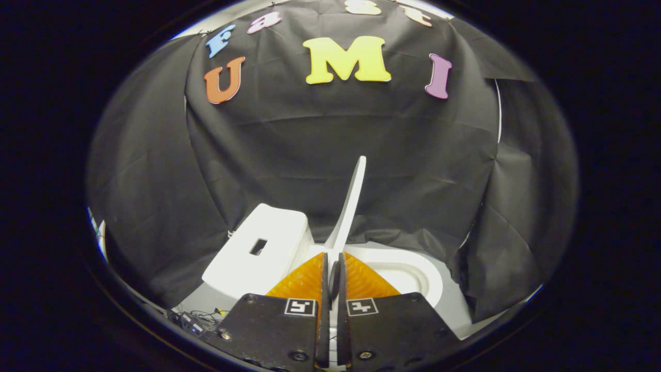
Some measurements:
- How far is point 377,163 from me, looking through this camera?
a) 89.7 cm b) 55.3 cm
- a) 89.7 cm
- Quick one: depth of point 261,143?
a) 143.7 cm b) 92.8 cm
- b) 92.8 cm
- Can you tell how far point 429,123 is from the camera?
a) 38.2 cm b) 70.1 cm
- b) 70.1 cm
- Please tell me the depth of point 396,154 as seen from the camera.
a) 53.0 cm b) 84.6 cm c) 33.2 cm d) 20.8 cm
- b) 84.6 cm
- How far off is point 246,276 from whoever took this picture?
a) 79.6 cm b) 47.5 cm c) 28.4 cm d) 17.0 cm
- c) 28.4 cm
